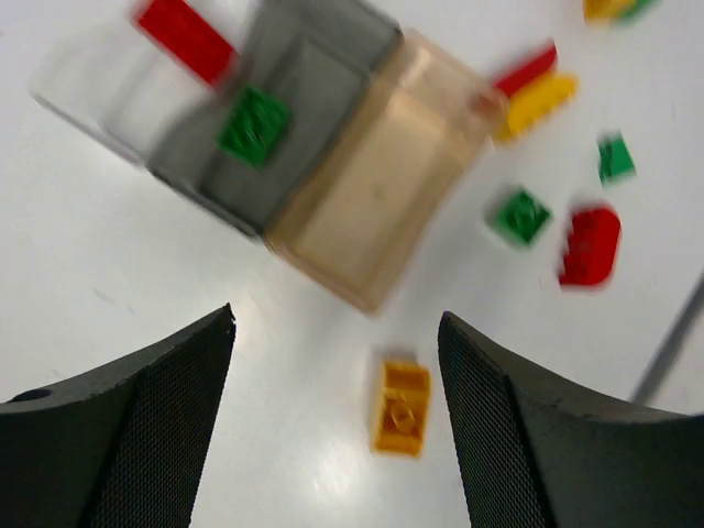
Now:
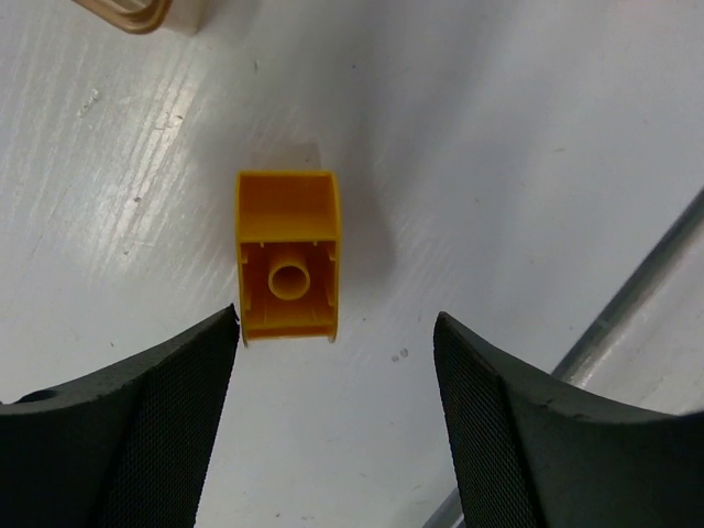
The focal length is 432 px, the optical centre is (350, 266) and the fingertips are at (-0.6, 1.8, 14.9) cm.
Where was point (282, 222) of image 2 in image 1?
[403, 390]
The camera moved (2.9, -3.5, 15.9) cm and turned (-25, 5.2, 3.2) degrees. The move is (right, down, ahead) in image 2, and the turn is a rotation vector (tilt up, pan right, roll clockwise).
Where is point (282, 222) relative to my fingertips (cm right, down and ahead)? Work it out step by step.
In image 1: (403, 390)
Lens distortion: small
Corrected for the turn = (403, 390) rotated by (25, -5.2, -3.2) degrees = (363, 196)
Shift in x = 363 - 282 = 81 px
Pixels from centre = 363 - 350 = 13 px
Depth = (focal length * move right - pixels from centre * move ahead) / shift = (432 * 2.9 - 13 * 15.9) / 81 = (1252.8 - 206.7) / 81 = 1046.1 / 81 = 12.9 cm
Right of the camera = (x - centre x) * depth / focal length = (282 - 350) * 12.9 / 432 = -2.0 cm
Down from the camera = (y - centre y) * depth / focal length = (222 - 266) * 12.9 / 432 = -1.3 cm
Offset = (right, down, depth) - fingertips = (-2.0, -1.3, 12.9) - (-0.6, 1.8, 14.9) = (-1.4, -3.1, -2.0) cm
Would the fingertips close on that exact spot? no
